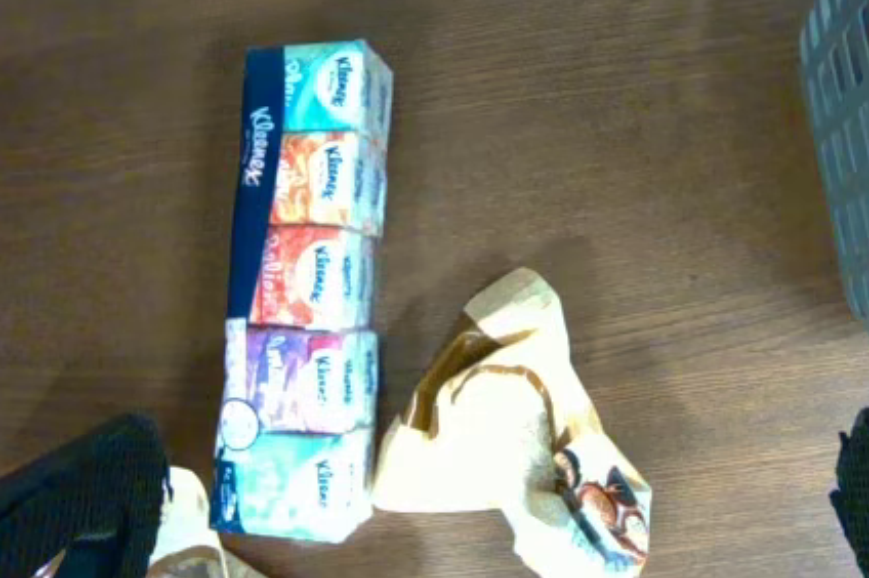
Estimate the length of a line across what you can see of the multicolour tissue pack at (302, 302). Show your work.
Actual size: about 26.4 cm
Edge pixels: (288, 536), (319, 43)
Size in the image = sqrt((319 - 288)^2 + (536 - 43)^2) = 494 px
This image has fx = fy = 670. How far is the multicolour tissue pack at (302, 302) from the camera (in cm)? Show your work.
Distance from the camera = focal length * actual size / size in the image = 670 * 26.4 / 494 = 35.8 cm
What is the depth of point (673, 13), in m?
0.423
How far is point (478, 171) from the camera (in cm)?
41.9
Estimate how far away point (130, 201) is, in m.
0.438
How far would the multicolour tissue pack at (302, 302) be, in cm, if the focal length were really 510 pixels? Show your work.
Distance from the camera = focal length * actual size / size in the image = 510 * 26.4 / 494 = 27.3 cm
